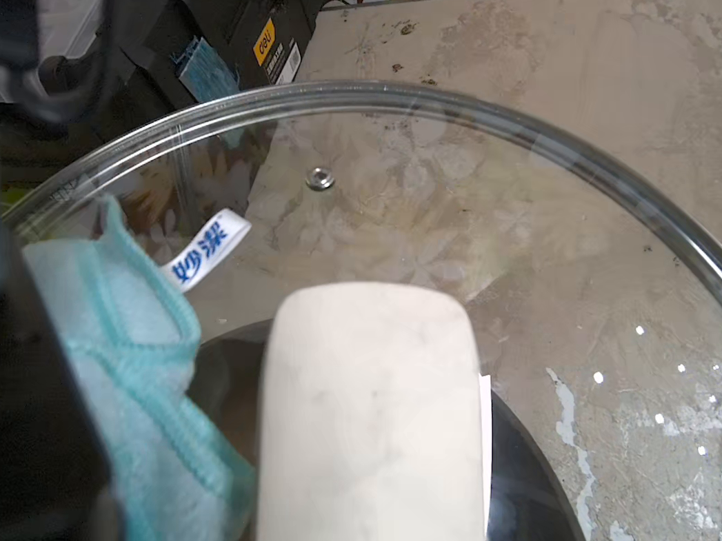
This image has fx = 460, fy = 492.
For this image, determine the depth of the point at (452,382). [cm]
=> 7.8 centimetres, roughly.
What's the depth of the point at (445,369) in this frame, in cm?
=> Somewhere near 7.9 centimetres.
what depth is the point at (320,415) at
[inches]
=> Its depth is about 2.9 inches.
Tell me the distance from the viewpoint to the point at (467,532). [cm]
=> I'd say 7.0 centimetres.
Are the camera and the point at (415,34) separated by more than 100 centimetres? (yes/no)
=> no
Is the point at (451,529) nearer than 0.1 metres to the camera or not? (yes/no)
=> yes
